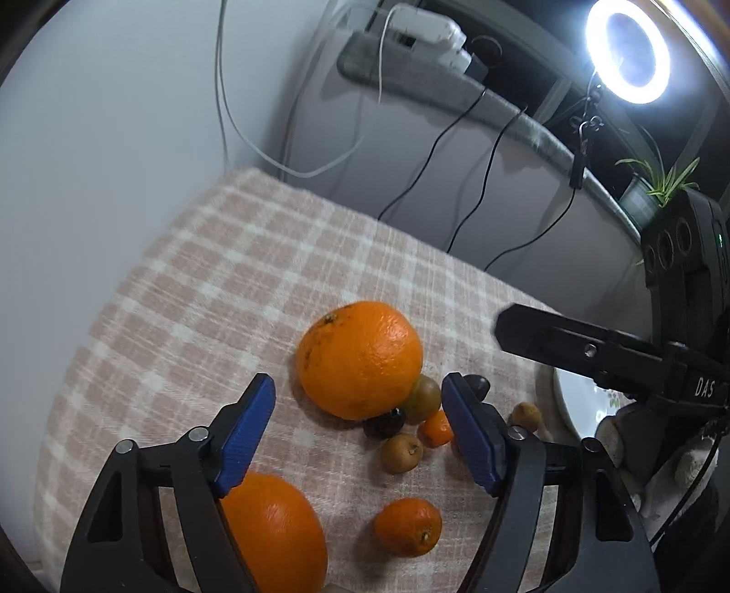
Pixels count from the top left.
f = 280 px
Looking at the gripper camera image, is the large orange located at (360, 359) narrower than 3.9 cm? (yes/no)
no

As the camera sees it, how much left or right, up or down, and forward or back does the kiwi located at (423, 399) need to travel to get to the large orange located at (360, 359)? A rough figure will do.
4 cm to the left, 3 cm up, 4 cm back

